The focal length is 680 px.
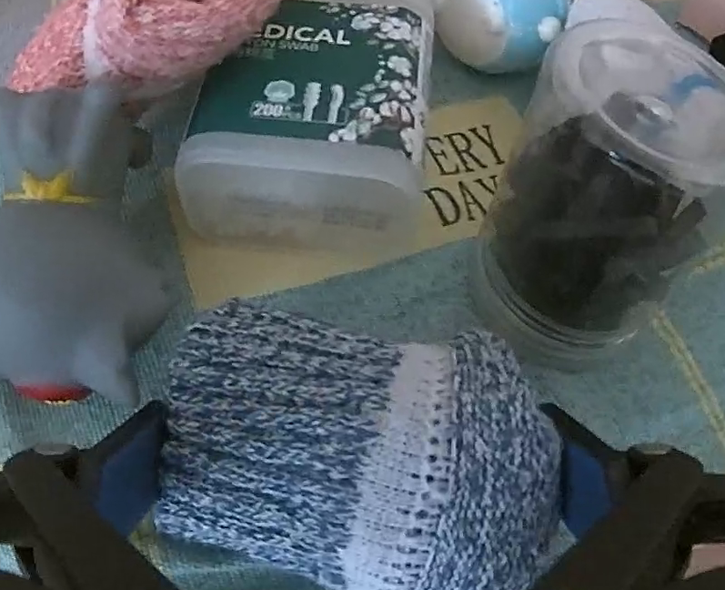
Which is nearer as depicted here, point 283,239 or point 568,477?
point 568,477

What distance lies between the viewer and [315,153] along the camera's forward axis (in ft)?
0.50

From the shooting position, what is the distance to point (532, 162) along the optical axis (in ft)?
0.48

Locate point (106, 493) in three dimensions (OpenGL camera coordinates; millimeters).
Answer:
(-42, -33, -104)

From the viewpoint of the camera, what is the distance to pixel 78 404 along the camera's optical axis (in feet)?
0.52

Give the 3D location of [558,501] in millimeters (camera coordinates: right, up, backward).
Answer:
(37, -40, -121)

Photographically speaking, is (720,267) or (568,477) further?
(720,267)

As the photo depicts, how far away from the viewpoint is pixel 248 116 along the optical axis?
15.8cm

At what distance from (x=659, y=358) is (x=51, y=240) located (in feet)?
0.52

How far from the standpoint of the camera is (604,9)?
189 mm

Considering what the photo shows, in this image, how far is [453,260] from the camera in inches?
7.45

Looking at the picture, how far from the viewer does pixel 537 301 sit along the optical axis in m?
0.16

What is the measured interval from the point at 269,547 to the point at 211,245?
91 millimetres

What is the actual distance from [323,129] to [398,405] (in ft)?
0.23

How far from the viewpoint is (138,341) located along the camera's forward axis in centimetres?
14.4

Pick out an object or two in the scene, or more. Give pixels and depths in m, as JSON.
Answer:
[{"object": "grey toy", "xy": [55, 269], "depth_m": 0.138}, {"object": "swab box", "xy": [309, 124], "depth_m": 0.158}, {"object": "pink knitted glove", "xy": [182, 5], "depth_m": 0.133}, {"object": "rolled blue-and-white knitted glove", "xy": [355, 442], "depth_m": 0.123}]

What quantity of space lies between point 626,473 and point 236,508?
0.07m
